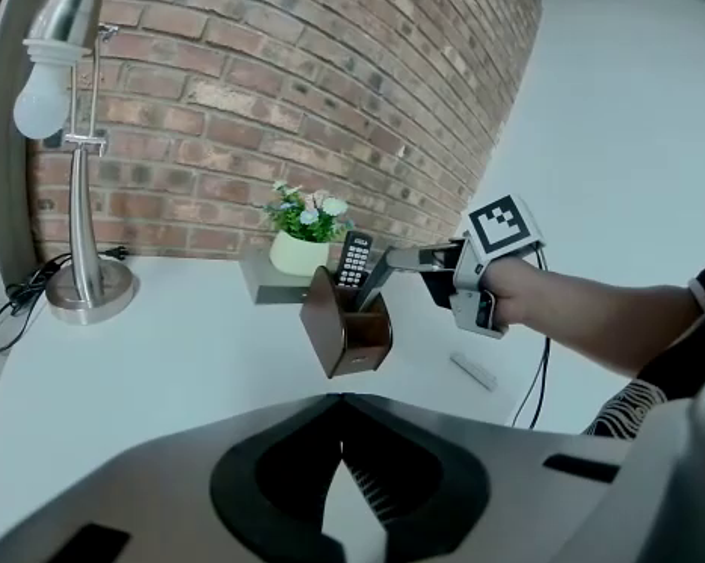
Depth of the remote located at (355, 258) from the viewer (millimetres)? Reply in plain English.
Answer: From where the picture was taken, the remote located at (355, 258) is about 395mm away.
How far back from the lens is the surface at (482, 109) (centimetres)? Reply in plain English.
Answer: Along the camera's viewing axis, the surface at (482, 109) is 69.1cm out.
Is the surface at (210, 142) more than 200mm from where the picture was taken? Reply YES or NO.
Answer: YES
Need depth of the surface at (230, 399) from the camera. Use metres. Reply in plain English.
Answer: From the lens, the surface at (230, 399) is about 0.242m away.
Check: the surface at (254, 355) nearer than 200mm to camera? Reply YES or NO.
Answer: NO
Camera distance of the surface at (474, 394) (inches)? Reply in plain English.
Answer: The range from the camera to the surface at (474, 394) is 16.9in.
